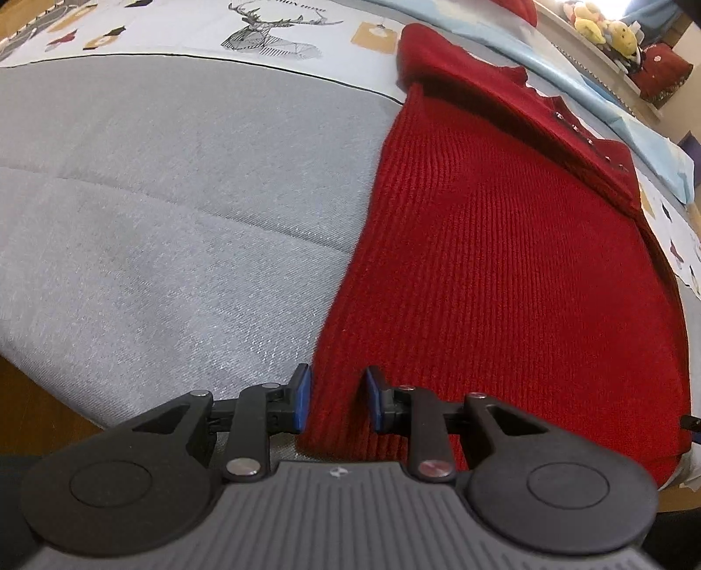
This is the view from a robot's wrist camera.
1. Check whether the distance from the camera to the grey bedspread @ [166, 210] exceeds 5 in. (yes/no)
Yes.
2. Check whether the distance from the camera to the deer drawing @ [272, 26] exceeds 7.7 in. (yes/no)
Yes.
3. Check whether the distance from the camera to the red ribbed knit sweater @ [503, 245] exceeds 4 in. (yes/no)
Yes.
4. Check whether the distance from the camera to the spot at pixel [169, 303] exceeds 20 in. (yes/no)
No.
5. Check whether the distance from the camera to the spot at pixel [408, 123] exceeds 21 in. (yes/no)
No.
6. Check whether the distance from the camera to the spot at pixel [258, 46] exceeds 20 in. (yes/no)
No.
